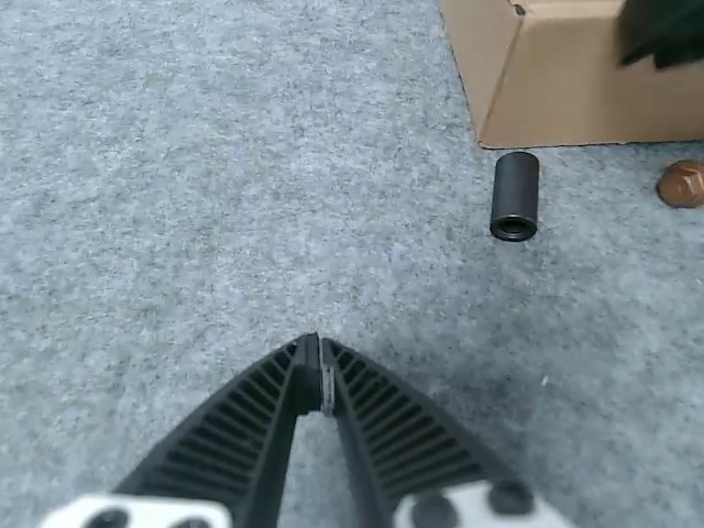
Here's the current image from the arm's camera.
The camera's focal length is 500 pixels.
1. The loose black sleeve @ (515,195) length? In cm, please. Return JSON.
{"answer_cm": 3.8}
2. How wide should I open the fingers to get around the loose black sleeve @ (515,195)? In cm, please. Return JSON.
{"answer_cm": 1.8}
